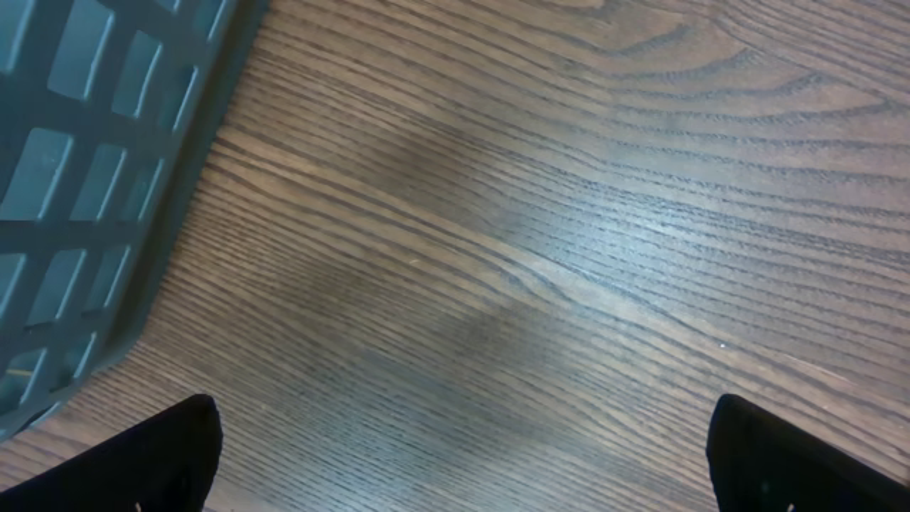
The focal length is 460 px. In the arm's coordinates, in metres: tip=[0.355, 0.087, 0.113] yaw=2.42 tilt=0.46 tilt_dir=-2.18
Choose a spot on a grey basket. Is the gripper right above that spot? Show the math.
Grey basket: at (121, 66)
Going straight down, the gripper lands at: (470, 330)
Gap right in the image ≈ -0.103 m
Gap up in the image ≈ 0.091 m
Image right, in the arm's axes = (cos(yaw), sin(yaw)) = (cos(2.42), sin(2.42)) = (-0.751, 0.661)
Image up, in the arm's axes = (-sin(yaw), cos(yaw)) = (-0.661, -0.751)
Move = gap right × image right + gap up × image up = -0.103 × (-0.751, 0.661) + 0.091 × (-0.661, -0.751) = (0.017, -0.136) m
Target = tip + move = (0.355, 0.087) + (0.017, -0.136) = (0.372, -0.049) m
Distance to move = √(0.017² + (-0.136)²) = 0.137 m
Lined up (within 0.02 m)? 0.137 ≥ 0.02, so no
